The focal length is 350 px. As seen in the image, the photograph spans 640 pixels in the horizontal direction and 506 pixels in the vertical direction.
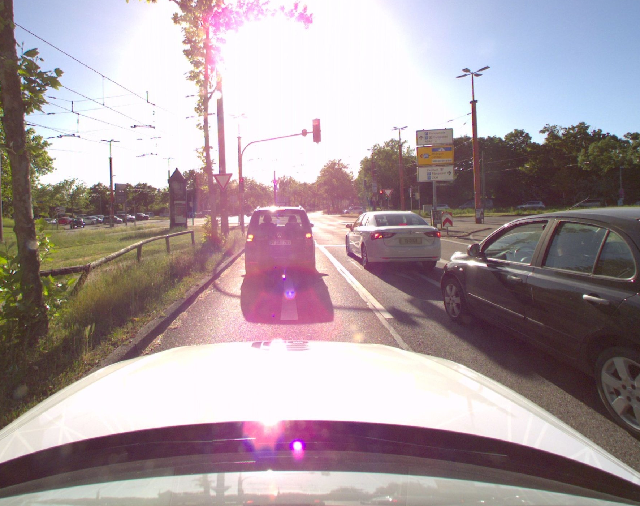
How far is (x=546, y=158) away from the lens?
65684 millimetres

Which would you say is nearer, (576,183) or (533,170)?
(576,183)

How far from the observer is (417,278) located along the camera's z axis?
7.94 m

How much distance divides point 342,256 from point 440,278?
20.3ft

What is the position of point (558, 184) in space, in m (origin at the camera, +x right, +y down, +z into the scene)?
(38.52, -11.43, 62.25)

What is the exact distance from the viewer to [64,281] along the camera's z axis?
11.6 ft

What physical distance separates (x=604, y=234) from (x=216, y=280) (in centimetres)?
633

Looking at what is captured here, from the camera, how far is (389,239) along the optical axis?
856cm

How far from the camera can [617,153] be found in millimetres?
46464

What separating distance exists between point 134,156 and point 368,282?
64.7 feet

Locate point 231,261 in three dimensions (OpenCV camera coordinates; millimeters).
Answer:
(-2573, 253, 9851)

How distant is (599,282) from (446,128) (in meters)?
21.7

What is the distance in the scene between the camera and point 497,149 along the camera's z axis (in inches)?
2463

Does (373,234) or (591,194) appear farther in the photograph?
(591,194)

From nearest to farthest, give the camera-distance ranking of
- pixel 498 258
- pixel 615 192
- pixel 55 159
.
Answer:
1. pixel 498 258
2. pixel 55 159
3. pixel 615 192

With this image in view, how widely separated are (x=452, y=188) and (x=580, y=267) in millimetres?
69378

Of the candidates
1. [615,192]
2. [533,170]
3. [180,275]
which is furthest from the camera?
[533,170]

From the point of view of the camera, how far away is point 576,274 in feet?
10.5

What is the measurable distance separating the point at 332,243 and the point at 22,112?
13.4m

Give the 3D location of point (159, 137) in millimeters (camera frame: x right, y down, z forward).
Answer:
(-10122, -7038, 20163)

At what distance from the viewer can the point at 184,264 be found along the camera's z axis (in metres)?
8.16

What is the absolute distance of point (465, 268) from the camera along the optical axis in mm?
4749

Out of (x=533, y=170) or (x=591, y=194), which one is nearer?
(x=591, y=194)
